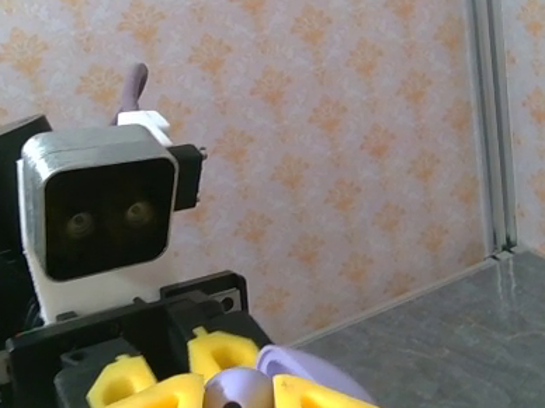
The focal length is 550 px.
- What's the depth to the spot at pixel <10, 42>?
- The spot at pixel <10, 42> sits 612 mm from the camera.
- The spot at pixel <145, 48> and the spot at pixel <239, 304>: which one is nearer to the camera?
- Of the spot at pixel <145, 48> and the spot at pixel <239, 304>, the shallower in depth is the spot at pixel <239, 304>.
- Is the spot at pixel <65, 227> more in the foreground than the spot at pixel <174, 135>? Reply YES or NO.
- YES
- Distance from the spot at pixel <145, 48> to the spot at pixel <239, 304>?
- The spot at pixel <239, 304> and the spot at pixel <145, 48> sit about 525 mm from each other.
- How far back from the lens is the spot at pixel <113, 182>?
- The estimated depth of the spot at pixel <113, 182> from the camera is 158 mm.
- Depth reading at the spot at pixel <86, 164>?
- Along the camera's viewing axis, the spot at pixel <86, 164> is 152 mm out.
